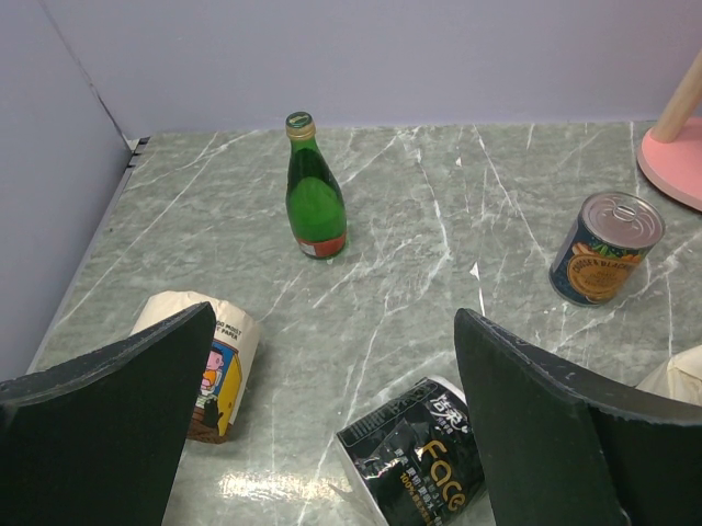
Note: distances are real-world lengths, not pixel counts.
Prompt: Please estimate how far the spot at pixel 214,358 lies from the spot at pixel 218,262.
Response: 0.20 m

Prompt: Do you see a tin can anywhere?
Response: yep

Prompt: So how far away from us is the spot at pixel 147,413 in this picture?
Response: 0.10 m

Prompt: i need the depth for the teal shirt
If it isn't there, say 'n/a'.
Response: n/a

